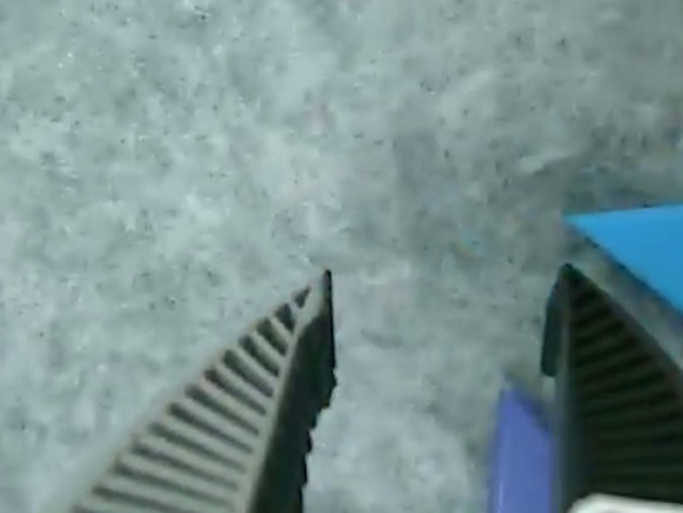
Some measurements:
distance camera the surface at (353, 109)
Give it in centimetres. 16.0 cm
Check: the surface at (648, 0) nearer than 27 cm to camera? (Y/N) Y
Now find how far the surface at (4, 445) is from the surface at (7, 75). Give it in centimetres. 8.2 cm
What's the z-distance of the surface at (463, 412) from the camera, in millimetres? 159 mm
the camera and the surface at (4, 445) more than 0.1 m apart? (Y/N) Y
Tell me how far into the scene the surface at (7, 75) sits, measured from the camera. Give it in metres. 0.173 m
